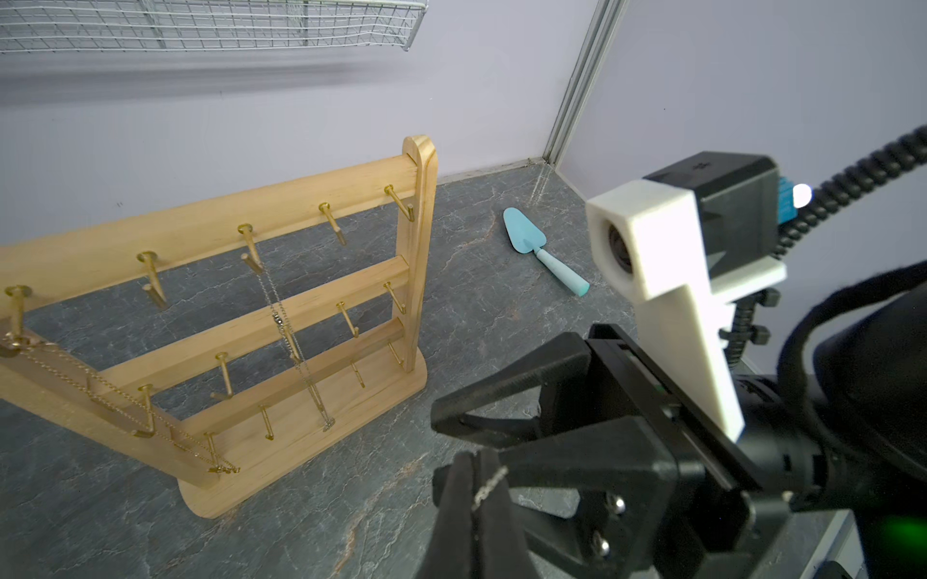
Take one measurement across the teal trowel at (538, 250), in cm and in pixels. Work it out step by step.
Physical span ≈ 19.1 cm
Edges: (503, 216), (584, 294)
Span in pixels = √((584 - 503)² + (294 - 216)²) = 112 px
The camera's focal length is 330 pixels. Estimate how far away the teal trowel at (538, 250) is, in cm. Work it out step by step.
Depth = focal length · physical span / span in pixels = 330 · 19.1 / 112 = 56.3 cm
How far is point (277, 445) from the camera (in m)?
0.330
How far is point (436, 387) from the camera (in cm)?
40.8
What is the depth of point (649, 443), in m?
0.108
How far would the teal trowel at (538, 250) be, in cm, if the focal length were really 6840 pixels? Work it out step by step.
Depth = focal length · physical span / span in pixels = 6840 · 19.1 / 112 = 1166.5 cm
